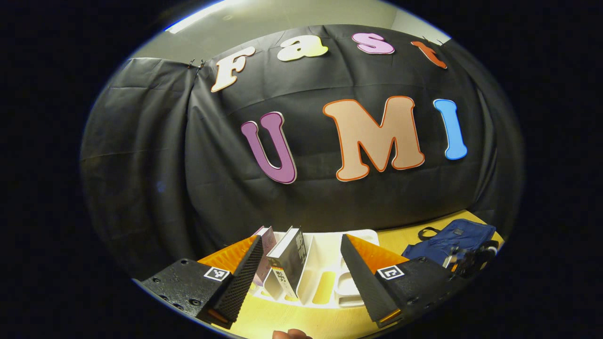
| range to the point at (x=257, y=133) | 57 centimetres |
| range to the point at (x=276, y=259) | 25 centimetres |
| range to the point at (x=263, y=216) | 69 centimetres |
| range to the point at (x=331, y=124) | 48 centimetres |
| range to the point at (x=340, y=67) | 44 centimetres |
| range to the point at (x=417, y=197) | 46 centimetres |
